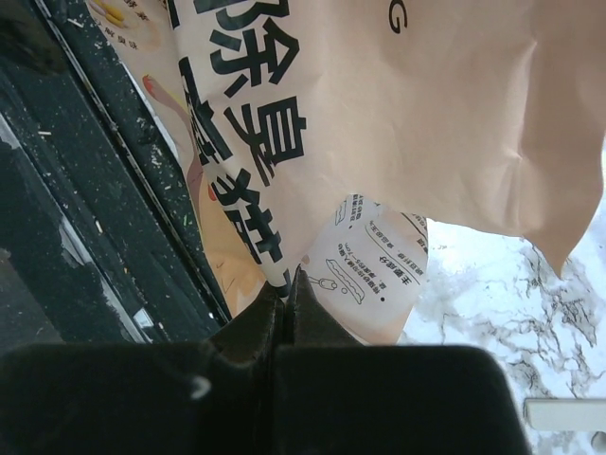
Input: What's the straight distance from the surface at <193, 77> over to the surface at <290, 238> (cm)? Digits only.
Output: 5.0
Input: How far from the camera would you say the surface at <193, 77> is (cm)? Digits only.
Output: 8.7
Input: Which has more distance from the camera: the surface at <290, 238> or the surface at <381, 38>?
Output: surface at <290, 238>
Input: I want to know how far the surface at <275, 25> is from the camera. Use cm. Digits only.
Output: 8.8
